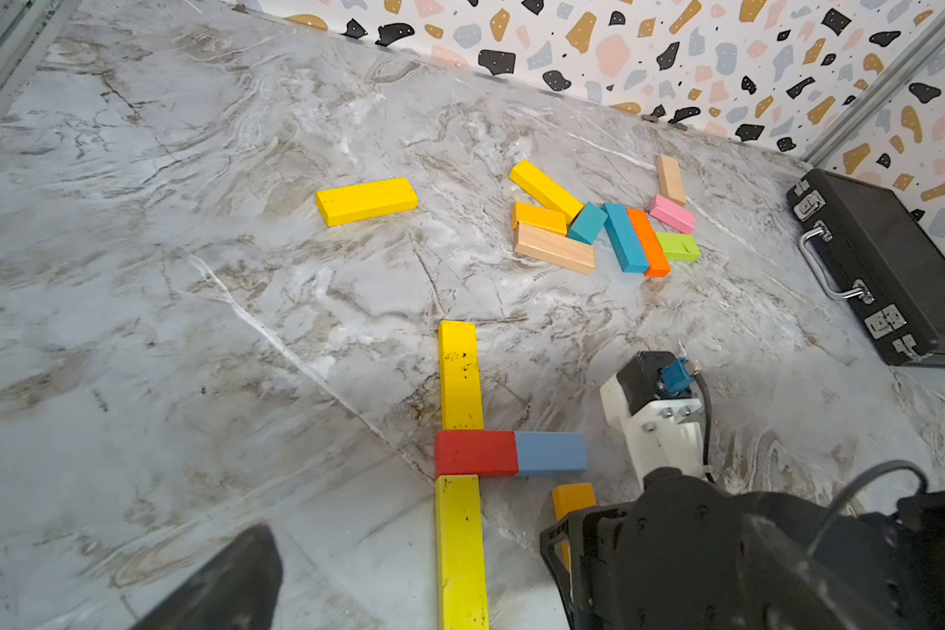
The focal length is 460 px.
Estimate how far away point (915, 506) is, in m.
0.17
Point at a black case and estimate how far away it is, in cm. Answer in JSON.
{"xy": [926, 322], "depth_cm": 57.5}
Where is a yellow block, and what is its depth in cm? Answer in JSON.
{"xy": [462, 581], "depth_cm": 29.5}
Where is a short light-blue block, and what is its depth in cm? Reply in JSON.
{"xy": [545, 451], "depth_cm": 36.1}
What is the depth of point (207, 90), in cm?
45.9
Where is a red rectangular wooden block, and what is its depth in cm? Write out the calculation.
Position in the image: (471, 451)
Edge pixels: (435, 453), (517, 453)
Size in pixels = 517 - 435 = 82 px
Real size ~ 6.2 cm
Distance from the camera = focal length * real size / size in pixels = 460 * 6.2 / 82 = 34.8 cm
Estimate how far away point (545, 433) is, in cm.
36.9
